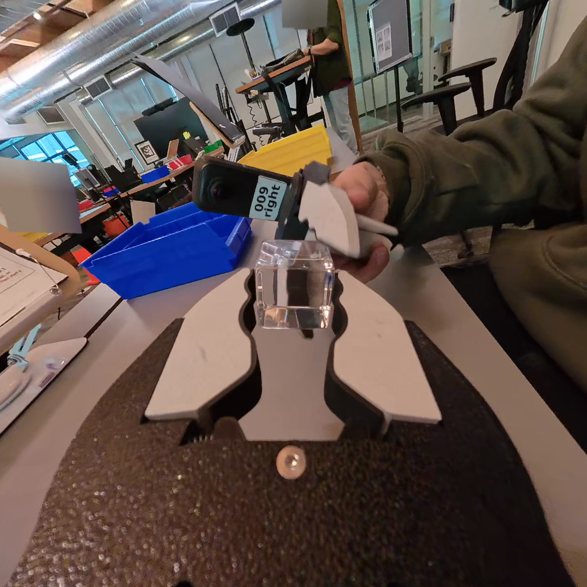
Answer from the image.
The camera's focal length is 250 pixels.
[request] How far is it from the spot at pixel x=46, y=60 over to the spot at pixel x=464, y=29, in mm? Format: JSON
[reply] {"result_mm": 6426}
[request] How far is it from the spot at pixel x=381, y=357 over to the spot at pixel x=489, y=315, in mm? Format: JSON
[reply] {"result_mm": 228}
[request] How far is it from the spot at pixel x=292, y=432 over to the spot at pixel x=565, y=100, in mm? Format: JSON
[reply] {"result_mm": 400}
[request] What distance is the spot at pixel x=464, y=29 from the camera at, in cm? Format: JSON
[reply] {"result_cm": 276.4}
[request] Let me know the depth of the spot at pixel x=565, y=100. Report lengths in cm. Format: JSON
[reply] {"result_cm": 23.7}
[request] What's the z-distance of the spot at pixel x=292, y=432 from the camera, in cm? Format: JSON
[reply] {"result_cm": 20.0}
